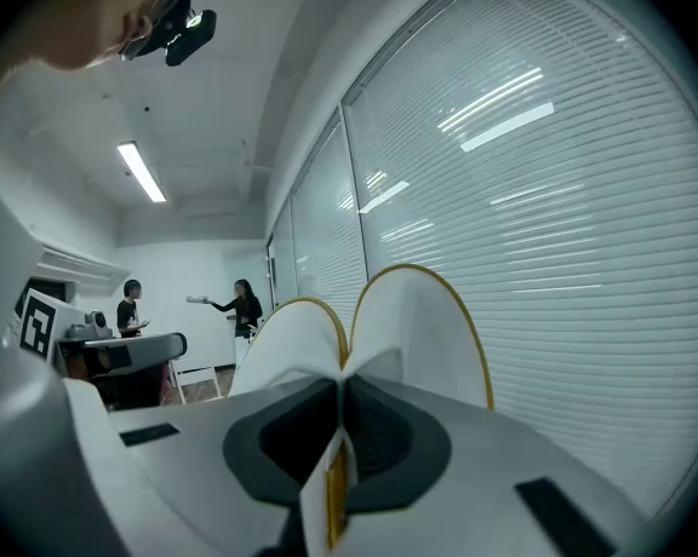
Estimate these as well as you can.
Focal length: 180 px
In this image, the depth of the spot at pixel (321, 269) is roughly 119.1 cm.
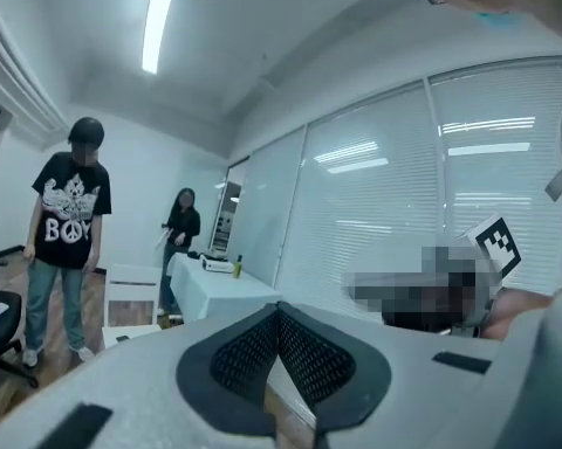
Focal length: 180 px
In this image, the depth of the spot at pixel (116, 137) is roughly 193.4 cm.
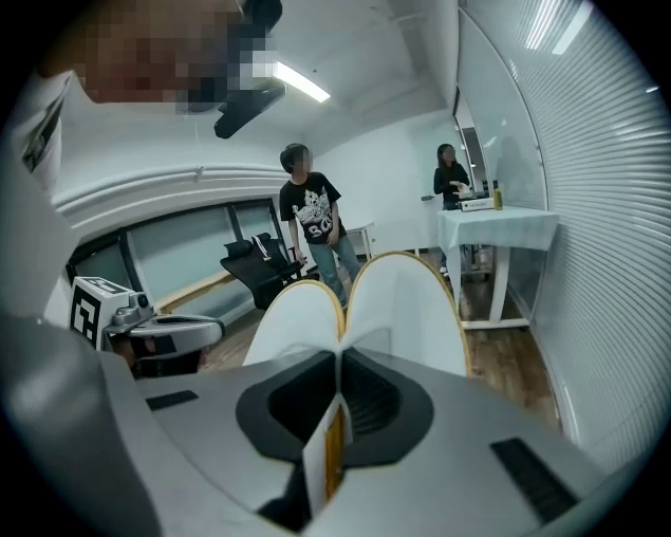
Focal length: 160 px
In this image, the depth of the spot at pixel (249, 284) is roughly 135.0 cm.
